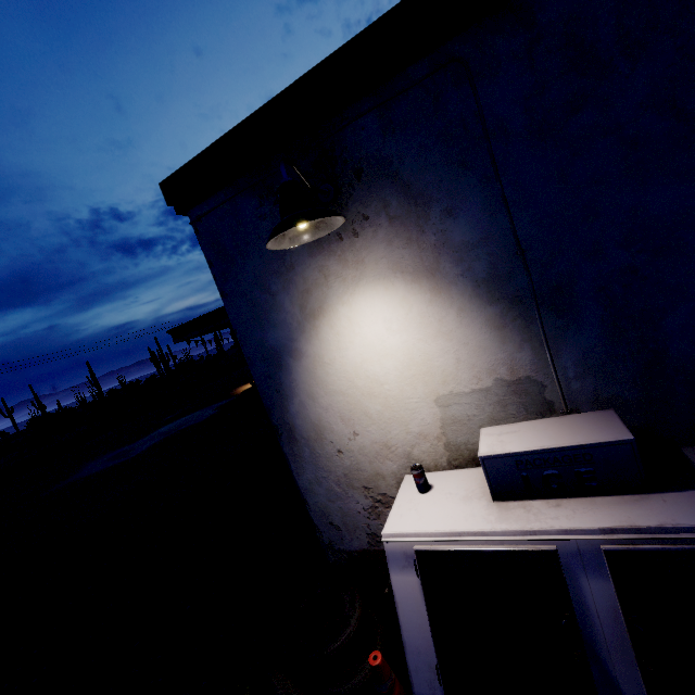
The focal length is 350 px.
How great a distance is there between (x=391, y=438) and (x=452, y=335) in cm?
92

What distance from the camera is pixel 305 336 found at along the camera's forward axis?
8.82ft

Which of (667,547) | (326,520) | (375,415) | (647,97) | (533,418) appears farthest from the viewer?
(326,520)

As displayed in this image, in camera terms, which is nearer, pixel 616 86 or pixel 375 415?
pixel 616 86

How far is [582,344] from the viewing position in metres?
1.99

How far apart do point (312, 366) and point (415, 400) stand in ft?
2.74

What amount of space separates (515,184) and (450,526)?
1.94 meters

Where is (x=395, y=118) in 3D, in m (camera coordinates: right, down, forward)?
(0.29, -1.36, 2.06)

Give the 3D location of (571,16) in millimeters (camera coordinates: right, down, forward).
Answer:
(1073, -1583, 1663)

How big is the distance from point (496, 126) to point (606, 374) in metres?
1.51

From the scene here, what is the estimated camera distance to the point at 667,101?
161 centimetres

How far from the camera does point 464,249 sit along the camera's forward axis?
2.10m

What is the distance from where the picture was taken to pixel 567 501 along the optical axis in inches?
71.9

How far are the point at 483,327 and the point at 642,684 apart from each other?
1761mm

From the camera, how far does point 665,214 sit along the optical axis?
5.62 feet

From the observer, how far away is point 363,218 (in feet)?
7.50

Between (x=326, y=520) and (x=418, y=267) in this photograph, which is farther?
(x=326, y=520)

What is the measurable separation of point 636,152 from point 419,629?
2.73 meters

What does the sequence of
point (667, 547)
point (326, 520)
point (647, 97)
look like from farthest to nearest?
1. point (326, 520)
2. point (647, 97)
3. point (667, 547)

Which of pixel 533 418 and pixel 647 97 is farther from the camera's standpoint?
pixel 533 418

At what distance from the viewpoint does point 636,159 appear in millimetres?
1701

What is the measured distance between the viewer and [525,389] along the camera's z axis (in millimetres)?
2170

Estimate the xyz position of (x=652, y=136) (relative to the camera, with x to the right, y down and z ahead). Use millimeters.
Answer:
(1455, -1009, 1660)
